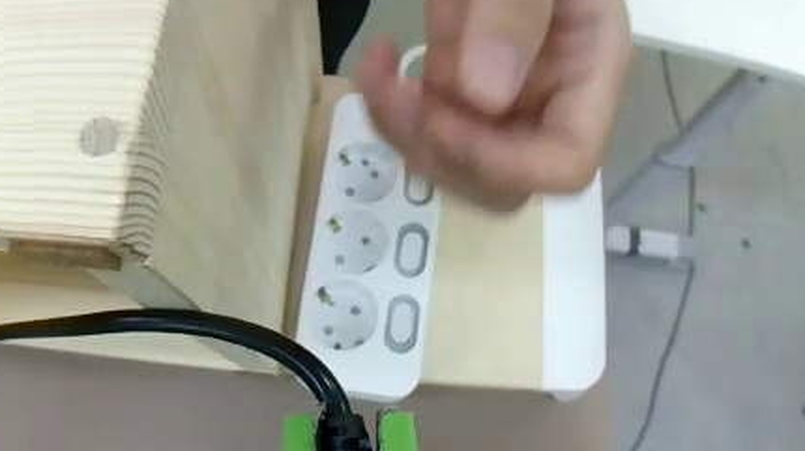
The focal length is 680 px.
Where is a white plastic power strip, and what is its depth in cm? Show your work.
Location: (367, 279)
Edge pixels: (313, 238), (433, 258)
Apparent span = sqrt((433 - 313)**2 + (258 - 238)**2) = 122 px
True span ~ 6.9 cm
Depth = focal length * true span / apparent span = 680 * 6.9 / 122 = 38.5 cm
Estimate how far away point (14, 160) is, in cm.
12.0
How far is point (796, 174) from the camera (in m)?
1.411
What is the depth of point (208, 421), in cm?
44.1
